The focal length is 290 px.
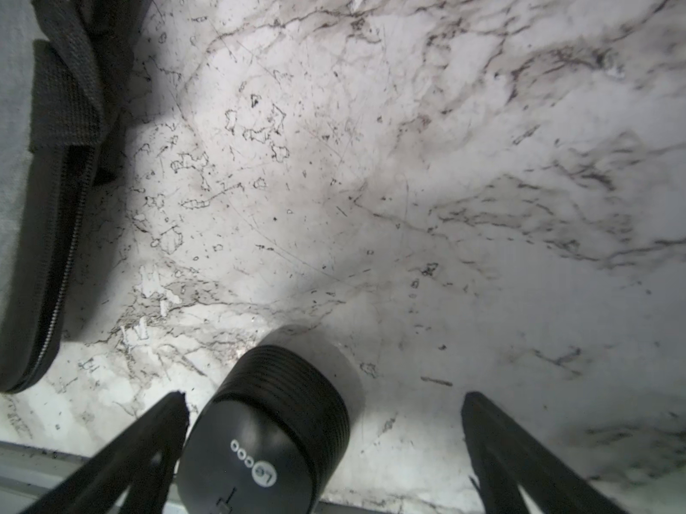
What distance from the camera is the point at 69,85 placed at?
0.104m

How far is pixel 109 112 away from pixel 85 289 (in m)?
0.103

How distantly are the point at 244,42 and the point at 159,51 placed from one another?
49mm

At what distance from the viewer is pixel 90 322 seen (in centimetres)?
16.3

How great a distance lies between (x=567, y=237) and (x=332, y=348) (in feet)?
0.322

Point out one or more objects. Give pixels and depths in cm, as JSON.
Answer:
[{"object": "black mouse", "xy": [268, 441], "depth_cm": 10.6}]

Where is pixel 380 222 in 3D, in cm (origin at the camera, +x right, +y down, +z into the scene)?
(1.5, -1.3, 12.1)

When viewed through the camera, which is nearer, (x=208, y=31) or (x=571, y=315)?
(x=571, y=315)

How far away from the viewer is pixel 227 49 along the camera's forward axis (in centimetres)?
13.2

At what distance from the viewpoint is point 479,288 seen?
114 millimetres

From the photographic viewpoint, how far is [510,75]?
108 millimetres

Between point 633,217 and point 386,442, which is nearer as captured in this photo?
point 633,217

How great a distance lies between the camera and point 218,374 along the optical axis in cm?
14.4

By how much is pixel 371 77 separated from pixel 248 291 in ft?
0.340

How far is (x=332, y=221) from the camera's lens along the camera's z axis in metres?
0.125

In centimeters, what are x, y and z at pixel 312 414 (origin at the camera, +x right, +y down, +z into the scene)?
(-1.2, 5.7, 11.2)

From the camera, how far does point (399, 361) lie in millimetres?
123
